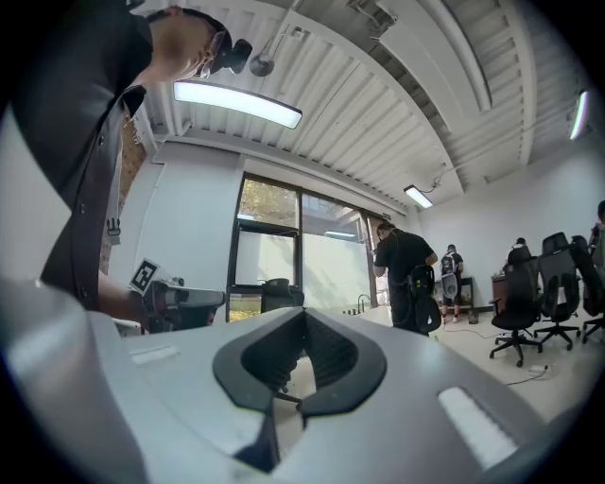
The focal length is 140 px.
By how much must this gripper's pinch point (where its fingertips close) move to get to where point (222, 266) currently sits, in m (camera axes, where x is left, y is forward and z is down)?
(0.823, 1.195, 0.196)

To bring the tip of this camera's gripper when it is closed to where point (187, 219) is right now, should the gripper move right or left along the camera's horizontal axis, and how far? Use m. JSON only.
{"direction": "left", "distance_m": 1.212}

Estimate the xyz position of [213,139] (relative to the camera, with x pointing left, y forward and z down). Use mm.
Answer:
(1182, 1413, -1294)

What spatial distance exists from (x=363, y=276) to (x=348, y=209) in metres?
1.365

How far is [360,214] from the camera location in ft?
9.805

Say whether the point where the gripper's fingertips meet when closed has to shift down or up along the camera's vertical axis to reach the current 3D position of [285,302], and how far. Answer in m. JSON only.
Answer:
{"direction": "down", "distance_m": 0.473}

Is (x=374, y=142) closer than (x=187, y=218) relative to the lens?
No

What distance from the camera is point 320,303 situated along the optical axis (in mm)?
2054

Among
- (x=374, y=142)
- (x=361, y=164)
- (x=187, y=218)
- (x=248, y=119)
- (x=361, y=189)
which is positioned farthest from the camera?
(x=361, y=189)

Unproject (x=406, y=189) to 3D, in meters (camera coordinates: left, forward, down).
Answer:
(-1.658, 2.035, -0.857)

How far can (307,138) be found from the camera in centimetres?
171.2

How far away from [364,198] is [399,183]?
83.0 centimetres

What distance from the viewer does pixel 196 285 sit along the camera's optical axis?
3.737 feet

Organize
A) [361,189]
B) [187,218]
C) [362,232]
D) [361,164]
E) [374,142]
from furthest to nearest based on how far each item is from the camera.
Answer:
[362,232] → [361,189] → [361,164] → [374,142] → [187,218]

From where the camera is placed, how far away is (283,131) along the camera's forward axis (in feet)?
5.220

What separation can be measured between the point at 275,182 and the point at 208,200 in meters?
1.075

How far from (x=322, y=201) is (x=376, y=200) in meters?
1.227

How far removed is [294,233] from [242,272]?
88.4 cm

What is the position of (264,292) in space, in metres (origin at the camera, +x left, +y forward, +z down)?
(0.402, 1.306, 0.495)

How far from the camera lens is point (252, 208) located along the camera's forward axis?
1.895 metres

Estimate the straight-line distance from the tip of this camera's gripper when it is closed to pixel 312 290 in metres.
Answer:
2.049

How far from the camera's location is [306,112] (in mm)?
1352

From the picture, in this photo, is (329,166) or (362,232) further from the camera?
(362,232)

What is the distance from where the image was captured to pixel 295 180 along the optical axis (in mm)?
2157

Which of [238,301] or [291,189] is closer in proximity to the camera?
[238,301]

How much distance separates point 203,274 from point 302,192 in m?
1.866

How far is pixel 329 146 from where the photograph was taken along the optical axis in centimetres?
182.7
